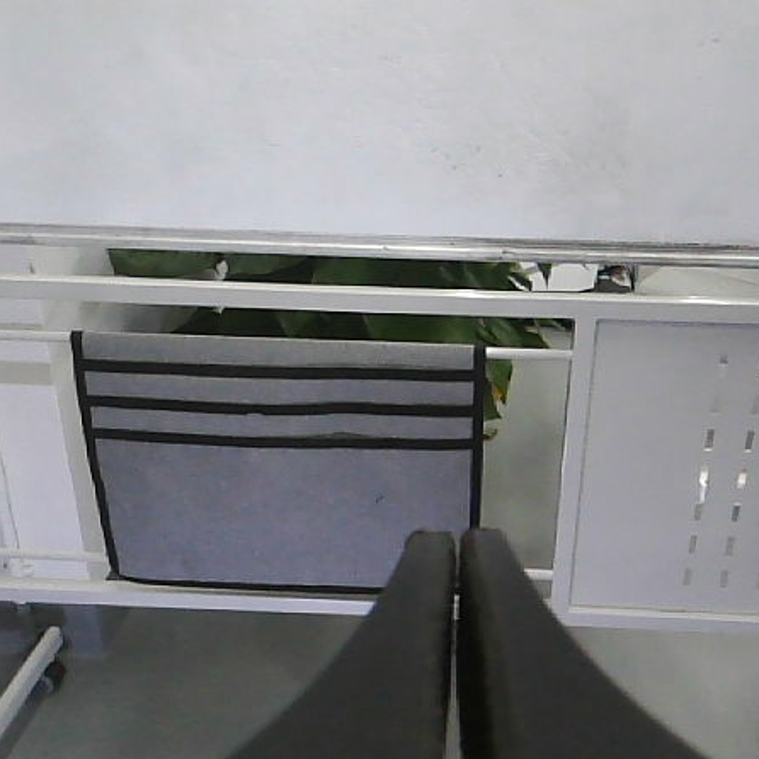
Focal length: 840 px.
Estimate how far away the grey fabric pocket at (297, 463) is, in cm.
87.8
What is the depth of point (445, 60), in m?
0.719
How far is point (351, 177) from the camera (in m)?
0.763
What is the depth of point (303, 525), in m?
0.905
